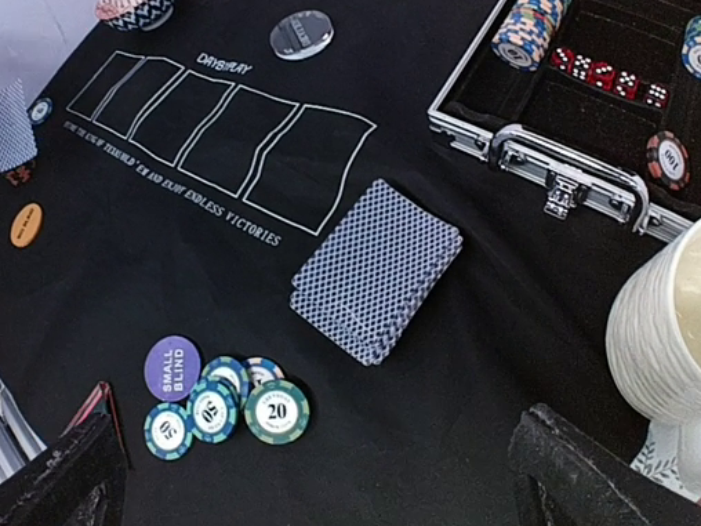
(1) How much lateral travel brings the tool tip in line with the purple button? (in m)
Solution: 0.095 metres to the left
(2) How much lateral travel brings the tool tip in line with the cream mug? (in m)
Solution: 0.225 metres to the right
(3) How far in the gripper's pointing direction does the cream mug lie beyond the fingertips? (in m)
Solution: 0.097 metres
(4) Looking down the gripper's axis, how far ahead of the tips is the purple button? (in m)
Solution: 0.159 metres
